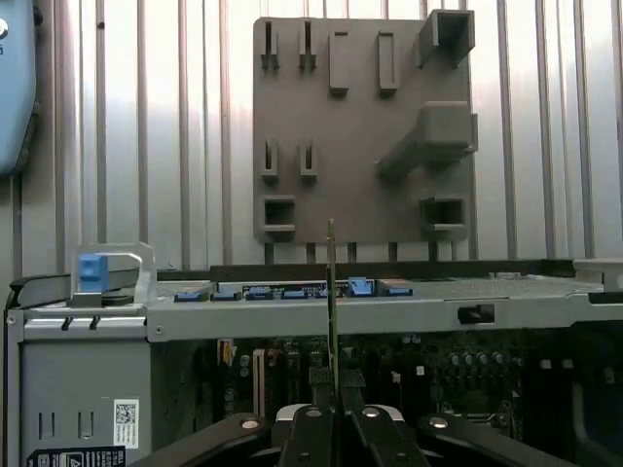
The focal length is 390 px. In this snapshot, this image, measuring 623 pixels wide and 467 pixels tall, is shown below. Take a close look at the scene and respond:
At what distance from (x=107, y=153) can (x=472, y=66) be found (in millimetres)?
368

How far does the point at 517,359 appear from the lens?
1.152 ft

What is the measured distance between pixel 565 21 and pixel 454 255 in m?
0.27

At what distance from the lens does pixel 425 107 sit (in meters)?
0.23

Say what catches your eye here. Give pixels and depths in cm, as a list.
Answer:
- holder tray (359, 126): 36.9 cm

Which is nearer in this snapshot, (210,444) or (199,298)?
(210,444)

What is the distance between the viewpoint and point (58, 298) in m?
0.23

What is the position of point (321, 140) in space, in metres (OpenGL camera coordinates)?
(0.011, 0.094, -0.367)

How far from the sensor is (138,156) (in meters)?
0.37

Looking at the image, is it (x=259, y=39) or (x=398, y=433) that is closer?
(x=398, y=433)

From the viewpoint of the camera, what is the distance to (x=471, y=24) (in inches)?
13.27

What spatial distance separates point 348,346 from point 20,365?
24.1 cm

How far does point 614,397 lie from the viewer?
31.3 centimetres

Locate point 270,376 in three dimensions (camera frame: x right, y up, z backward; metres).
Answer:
(-0.035, -0.122, -0.343)

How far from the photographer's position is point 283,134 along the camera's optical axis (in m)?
0.37

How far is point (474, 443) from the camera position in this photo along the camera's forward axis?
0.321 ft

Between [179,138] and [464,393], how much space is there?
14.10 inches

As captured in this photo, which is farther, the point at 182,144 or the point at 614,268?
the point at 182,144
